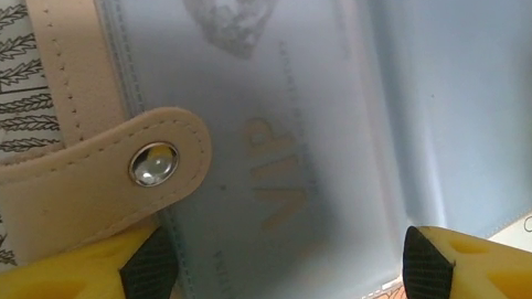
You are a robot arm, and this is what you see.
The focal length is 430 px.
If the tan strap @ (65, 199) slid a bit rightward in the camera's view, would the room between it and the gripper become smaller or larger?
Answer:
smaller
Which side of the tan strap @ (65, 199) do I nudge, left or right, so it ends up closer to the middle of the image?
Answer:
left
